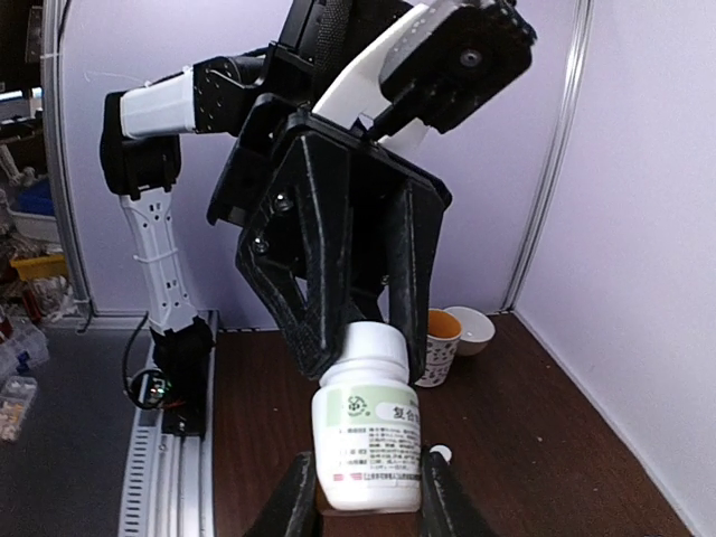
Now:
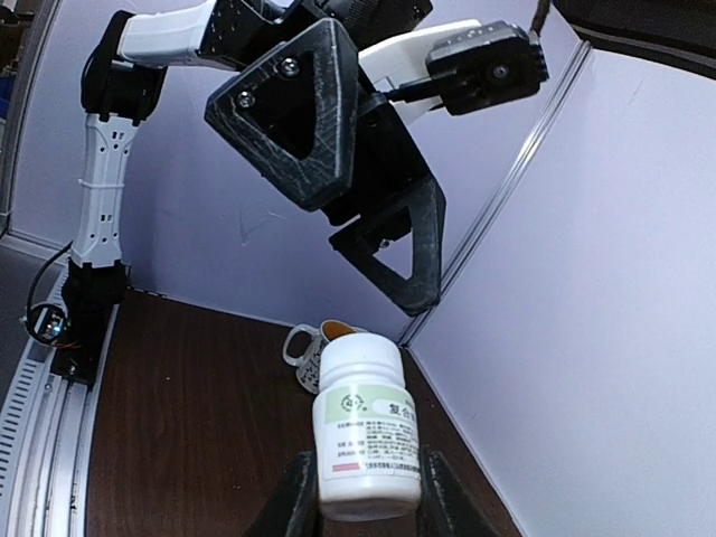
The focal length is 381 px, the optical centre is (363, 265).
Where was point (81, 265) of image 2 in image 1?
[163, 333]
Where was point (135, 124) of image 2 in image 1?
[168, 190]
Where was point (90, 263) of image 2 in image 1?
[170, 329]
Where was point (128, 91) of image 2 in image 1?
[148, 163]
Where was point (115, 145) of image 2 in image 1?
[156, 217]
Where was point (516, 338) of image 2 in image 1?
[616, 276]
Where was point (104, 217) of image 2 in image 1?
[169, 284]
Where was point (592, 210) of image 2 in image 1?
[658, 119]
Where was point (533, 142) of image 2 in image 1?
[575, 63]
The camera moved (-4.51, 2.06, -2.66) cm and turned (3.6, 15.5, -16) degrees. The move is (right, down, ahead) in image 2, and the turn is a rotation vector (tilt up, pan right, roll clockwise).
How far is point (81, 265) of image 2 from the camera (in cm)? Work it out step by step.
Match in image 1: (163, 333)
Lens distortion: too large to triangulate
Depth ≈ 39.3 cm
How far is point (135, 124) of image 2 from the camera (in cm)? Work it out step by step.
Match in image 1: (168, 190)
Lens distortion: too large to triangulate
Depth ≈ 39.3 cm
